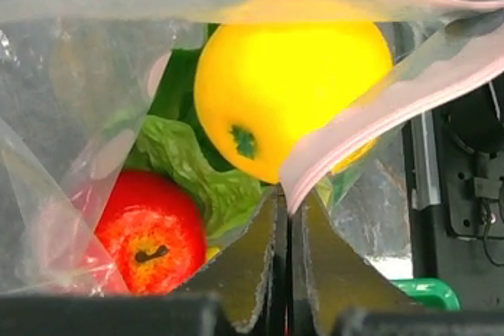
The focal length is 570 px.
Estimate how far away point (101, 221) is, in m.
0.275
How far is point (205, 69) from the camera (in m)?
0.207
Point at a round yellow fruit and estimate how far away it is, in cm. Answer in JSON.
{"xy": [270, 81], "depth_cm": 19.0}
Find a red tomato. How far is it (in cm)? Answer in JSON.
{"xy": [149, 230], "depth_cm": 27.0}
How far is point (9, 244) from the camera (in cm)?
36.5
